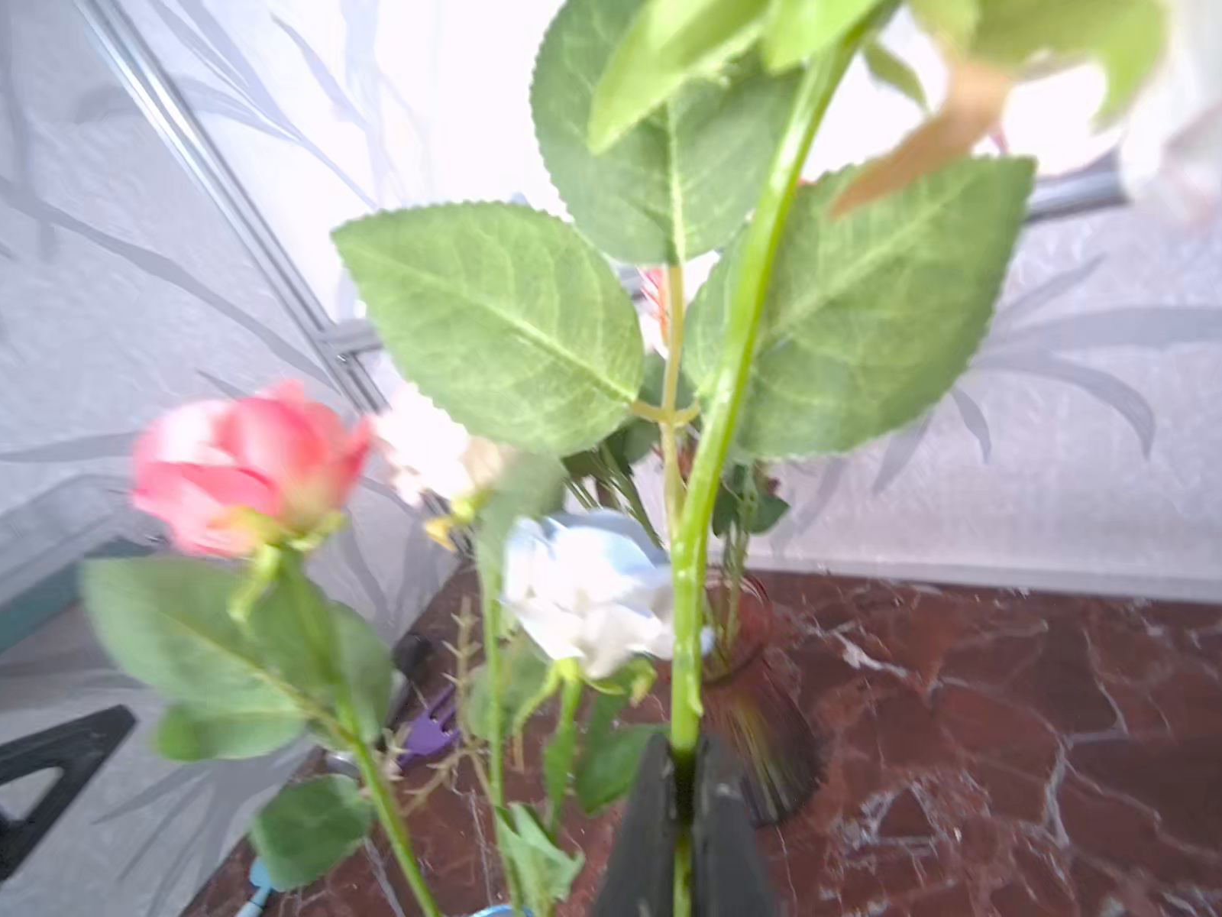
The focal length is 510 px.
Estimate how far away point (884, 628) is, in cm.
56.5
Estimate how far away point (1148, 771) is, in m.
0.41
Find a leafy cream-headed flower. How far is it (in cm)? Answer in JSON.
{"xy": [447, 463], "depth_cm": 20.7}
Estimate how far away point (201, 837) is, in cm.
64.1
